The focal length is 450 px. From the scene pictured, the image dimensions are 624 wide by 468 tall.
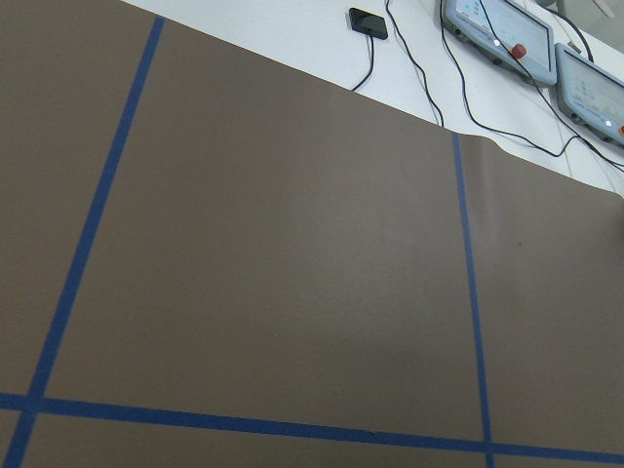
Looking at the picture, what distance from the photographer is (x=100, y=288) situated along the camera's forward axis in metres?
0.350

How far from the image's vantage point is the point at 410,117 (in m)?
0.597

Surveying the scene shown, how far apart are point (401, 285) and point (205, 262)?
207 millimetres

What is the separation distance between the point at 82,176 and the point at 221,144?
5.21 inches

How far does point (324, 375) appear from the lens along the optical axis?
400 mm

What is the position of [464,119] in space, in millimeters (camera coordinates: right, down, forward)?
(283, -216, 840)

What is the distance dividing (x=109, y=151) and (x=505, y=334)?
0.455 m

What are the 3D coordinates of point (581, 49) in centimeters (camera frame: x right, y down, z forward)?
(71.3, -49.4, 119.2)

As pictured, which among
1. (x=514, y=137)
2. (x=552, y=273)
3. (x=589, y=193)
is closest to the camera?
(x=552, y=273)

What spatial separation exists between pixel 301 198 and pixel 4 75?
0.284 m

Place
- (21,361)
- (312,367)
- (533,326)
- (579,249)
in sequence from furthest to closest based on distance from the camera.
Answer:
(579,249)
(533,326)
(312,367)
(21,361)

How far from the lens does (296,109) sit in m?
0.515

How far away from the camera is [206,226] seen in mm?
409

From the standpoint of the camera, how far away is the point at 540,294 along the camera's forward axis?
56.7cm

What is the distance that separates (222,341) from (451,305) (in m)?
0.259

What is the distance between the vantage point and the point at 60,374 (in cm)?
31.7

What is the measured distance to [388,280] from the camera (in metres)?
0.474

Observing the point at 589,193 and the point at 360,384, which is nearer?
the point at 360,384

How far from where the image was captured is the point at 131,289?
0.360m

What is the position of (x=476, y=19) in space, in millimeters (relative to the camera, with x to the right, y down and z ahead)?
(345, -454, 949)

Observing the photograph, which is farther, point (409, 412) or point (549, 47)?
point (549, 47)

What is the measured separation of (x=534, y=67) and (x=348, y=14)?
44.5cm

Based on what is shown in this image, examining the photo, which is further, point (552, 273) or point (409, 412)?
point (552, 273)
